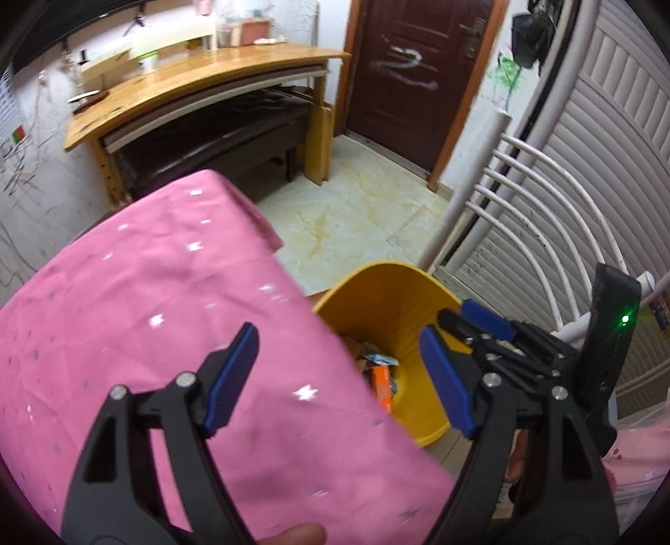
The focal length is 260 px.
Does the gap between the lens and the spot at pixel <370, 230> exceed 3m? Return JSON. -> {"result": false}
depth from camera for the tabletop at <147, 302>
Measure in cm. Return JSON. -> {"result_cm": 15.8}
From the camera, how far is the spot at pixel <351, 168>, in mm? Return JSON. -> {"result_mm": 1559}
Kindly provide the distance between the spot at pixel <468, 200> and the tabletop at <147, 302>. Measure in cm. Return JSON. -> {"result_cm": 47.8}
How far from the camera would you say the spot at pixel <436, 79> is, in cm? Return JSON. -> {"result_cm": 112.8}
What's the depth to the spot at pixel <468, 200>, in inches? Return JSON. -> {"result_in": 16.1}
